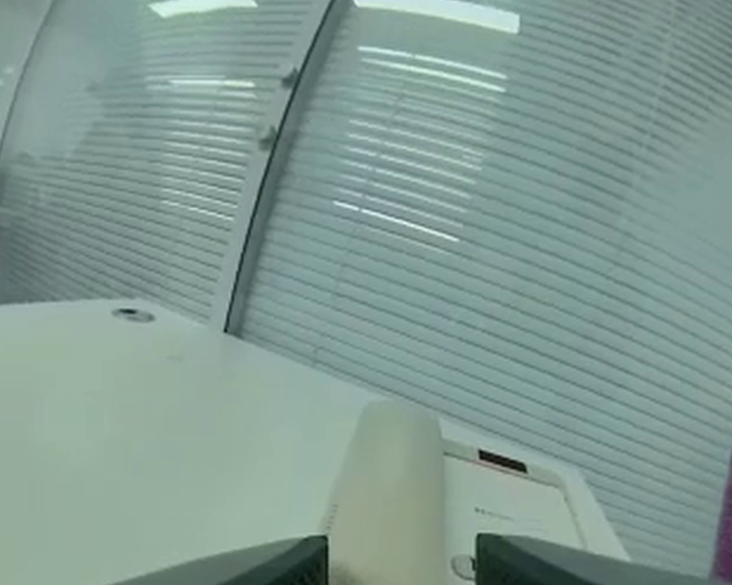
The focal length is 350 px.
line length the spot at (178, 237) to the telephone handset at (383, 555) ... 0.652 metres
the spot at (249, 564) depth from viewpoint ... 0.076 metres
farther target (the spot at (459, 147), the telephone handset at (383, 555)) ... the spot at (459, 147)
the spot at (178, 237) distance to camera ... 0.626 metres
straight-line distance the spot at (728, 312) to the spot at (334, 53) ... 0.737 metres
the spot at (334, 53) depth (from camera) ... 0.562 metres
